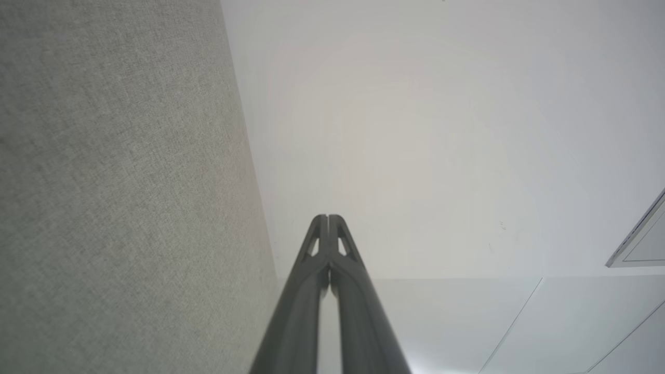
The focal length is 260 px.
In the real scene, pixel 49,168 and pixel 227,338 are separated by 28.0 cm, point to point.
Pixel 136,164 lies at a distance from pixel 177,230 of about 7.0 cm.
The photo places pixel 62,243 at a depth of 12.9 cm.
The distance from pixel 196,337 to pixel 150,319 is 7.8 cm.
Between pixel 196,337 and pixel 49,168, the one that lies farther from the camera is pixel 196,337.
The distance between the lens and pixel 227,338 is 31.3 cm.
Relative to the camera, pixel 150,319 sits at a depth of 18.9 cm.
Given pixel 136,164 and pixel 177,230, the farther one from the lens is pixel 177,230.
